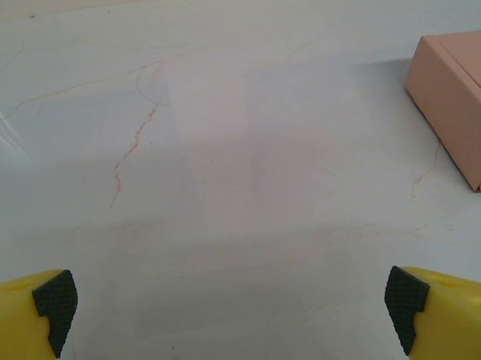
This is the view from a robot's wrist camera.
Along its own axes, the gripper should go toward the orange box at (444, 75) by 133 mm to the right and 40 mm up.
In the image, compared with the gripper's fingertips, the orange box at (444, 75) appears higher.
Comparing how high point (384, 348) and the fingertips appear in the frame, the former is lower.
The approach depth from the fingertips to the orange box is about 130 mm.
